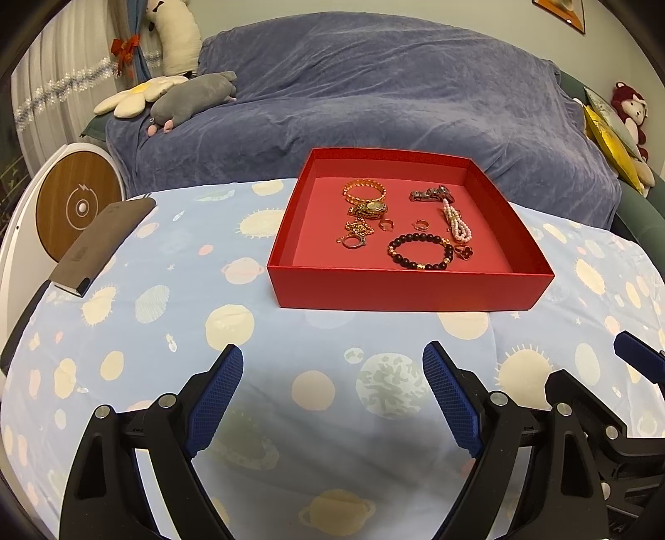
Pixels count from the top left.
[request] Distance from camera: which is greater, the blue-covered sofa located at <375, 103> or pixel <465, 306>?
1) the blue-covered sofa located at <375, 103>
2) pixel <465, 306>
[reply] 1
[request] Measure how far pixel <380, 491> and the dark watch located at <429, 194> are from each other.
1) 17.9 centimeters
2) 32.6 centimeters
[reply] 2
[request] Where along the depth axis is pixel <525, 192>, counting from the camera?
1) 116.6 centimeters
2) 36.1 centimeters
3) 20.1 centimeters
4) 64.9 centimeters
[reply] 4
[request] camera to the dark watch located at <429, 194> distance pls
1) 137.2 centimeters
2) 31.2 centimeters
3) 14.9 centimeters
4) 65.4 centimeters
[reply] 2
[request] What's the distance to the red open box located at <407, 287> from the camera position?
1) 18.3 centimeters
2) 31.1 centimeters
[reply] 1
